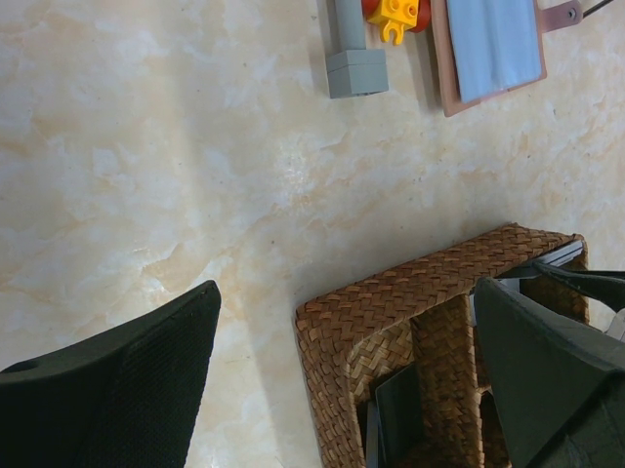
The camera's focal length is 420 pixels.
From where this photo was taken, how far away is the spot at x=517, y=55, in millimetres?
375
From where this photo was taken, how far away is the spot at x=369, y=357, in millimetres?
371
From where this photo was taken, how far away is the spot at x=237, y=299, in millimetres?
313
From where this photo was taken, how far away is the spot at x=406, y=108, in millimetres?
348
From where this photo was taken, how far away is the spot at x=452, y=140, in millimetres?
374
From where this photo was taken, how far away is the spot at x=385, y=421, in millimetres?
375
